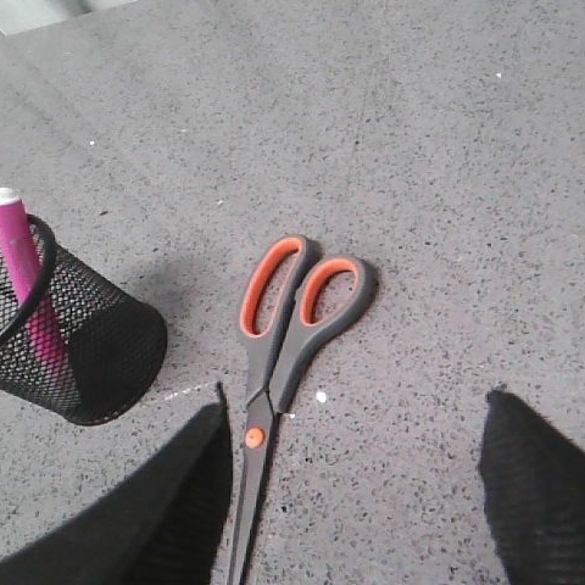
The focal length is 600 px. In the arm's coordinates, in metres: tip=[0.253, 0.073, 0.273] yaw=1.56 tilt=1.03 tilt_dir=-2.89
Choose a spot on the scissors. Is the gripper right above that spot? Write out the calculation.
Scissors: at (280, 352)
Going straight down, the gripper lands at: (523, 569)
Offset right in the image: about -0.105 m
Offset up in the image: about 0.113 m
Image right, in the arm's axes = (cos(yaw), sin(yaw)) = (cos(1.56), sin(1.56)) = (0.011, 1.000)
Image up, in the arm's axes = (-sin(yaw), cos(yaw)) = (-1.000, 0.011)
Move = offset right * image right + offset up * image up = -0.105 * (0.011, 1.000) + 0.113 * (-1.000, 0.011) = (-0.114, -0.104) m
Goal = tip + move = (0.253, 0.073) + (-0.114, -0.104) = (0.139, -0.031) m
Distance to move = sqrt((-0.114)^2 + (-0.104)^2) = 0.154 m
Lined up (within 0.02 m)? 0.154 >= 0.02, so no
